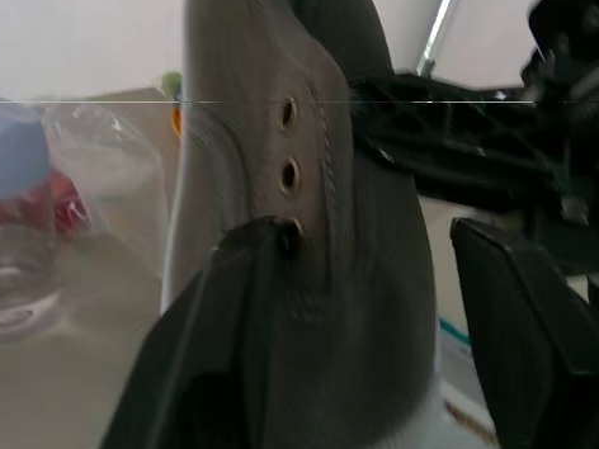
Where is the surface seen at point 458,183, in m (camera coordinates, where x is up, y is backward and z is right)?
(0.010, -0.124, 0.040)

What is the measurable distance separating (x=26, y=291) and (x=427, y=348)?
0.27m

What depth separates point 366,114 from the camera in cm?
11.7

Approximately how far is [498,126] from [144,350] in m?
0.10

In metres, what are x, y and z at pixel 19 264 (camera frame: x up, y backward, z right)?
(-0.022, -0.287, -0.157)

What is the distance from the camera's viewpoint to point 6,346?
0.33m

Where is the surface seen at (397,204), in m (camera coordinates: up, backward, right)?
(0.005, -0.120, 0.024)

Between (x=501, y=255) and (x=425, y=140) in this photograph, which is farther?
(x=425, y=140)

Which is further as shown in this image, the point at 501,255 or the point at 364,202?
the point at 364,202

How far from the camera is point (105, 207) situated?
354 millimetres

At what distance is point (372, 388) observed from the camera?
110 millimetres

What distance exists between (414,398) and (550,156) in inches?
2.81

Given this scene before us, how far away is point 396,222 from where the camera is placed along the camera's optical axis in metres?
0.12

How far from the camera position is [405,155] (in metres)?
0.12

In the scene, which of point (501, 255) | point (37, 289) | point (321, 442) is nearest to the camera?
point (501, 255)

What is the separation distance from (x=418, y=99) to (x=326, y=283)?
51mm

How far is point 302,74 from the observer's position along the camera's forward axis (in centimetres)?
11.4

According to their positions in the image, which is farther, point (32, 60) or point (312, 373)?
point (32, 60)

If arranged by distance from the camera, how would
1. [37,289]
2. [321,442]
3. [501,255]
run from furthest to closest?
[37,289]
[321,442]
[501,255]

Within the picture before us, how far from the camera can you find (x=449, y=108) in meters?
0.12

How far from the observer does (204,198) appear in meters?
0.13

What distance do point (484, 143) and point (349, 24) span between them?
0.05 m

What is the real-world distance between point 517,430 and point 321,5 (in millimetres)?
105
